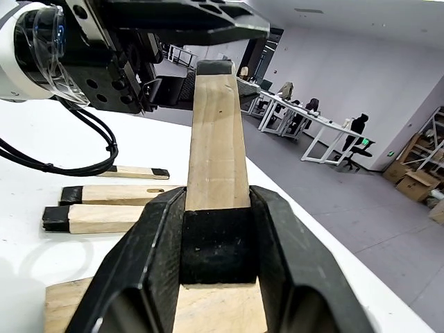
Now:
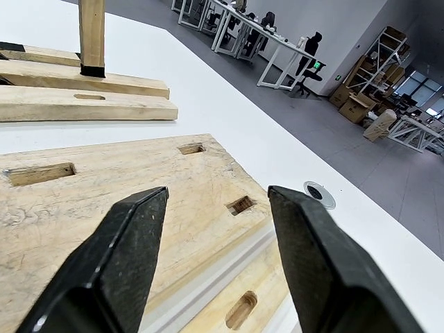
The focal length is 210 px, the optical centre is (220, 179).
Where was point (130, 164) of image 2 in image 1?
hidden
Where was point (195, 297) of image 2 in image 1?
out of view
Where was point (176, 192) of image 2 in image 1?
[209, 319]
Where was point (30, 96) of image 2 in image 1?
[115, 214]
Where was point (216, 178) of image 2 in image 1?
[247, 302]
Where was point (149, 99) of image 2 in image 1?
hidden
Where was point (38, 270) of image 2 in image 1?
out of view
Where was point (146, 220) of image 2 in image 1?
on the gripper
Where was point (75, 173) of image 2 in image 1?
hidden
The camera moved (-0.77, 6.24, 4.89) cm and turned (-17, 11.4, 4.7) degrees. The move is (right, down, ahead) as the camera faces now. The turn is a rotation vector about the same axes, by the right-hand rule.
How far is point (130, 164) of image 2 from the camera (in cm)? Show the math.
Match in image 1: hidden, so can't triangulate
Depth by eye ≈ 18.8 cm
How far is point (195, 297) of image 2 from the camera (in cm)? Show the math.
Match in image 1: out of view, so can't triangulate
Depth by eye ≈ 14.5 cm
